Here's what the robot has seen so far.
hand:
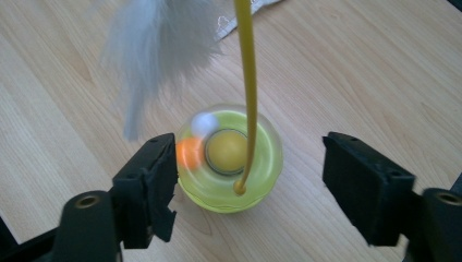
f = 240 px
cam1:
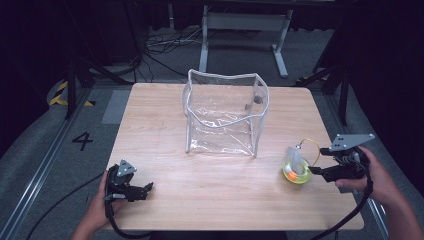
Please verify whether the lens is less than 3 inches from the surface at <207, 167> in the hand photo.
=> no
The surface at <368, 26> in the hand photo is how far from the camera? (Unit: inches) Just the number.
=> 12.7
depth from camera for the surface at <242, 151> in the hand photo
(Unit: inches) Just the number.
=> 6.7
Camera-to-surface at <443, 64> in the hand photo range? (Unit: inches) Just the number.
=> 12.5
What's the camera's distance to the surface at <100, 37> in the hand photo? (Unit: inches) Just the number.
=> 10.2
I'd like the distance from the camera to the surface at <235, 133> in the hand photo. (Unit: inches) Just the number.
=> 7.0
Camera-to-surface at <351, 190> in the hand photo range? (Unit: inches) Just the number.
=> 3.2
